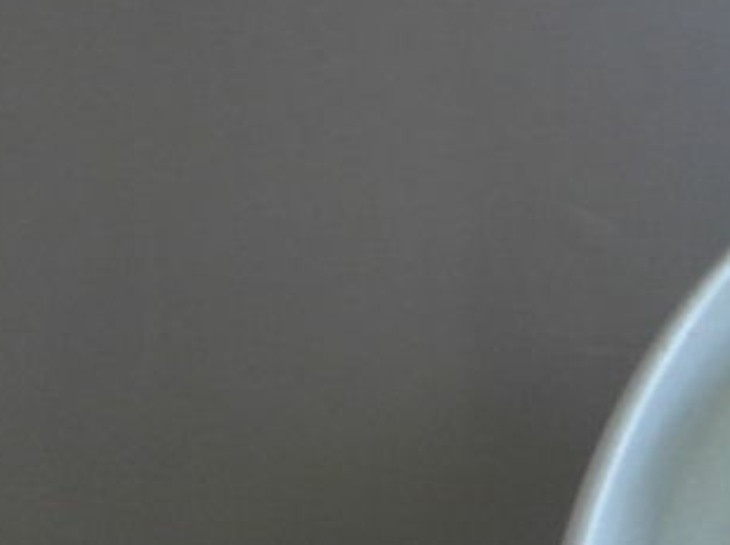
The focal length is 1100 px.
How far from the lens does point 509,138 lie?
0.672ft

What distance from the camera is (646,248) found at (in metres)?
0.208

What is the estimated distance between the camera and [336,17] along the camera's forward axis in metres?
0.201

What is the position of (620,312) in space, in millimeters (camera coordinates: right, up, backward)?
(48, -8, -206)

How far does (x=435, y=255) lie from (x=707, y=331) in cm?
5.2

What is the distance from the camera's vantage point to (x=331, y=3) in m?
0.201

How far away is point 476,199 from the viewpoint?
0.666 ft

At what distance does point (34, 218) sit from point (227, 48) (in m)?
0.044

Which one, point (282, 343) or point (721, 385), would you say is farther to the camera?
point (282, 343)

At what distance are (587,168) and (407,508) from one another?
0.071 m

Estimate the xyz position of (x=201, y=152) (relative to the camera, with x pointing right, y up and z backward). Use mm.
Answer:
(-29, 21, -197)

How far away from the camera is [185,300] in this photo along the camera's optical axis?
19.5 cm

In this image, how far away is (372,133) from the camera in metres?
0.201

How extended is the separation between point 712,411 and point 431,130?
0.233 ft

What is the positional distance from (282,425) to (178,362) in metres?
0.021

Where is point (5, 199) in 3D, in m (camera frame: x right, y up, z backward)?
(-0.061, 0.013, -0.192)

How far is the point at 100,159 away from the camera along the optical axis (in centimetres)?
19.4

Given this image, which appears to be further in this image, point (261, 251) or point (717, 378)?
point (261, 251)

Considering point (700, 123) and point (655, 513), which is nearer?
point (655, 513)

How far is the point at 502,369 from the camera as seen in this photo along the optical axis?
20.3 centimetres

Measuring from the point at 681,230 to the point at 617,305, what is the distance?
20 mm
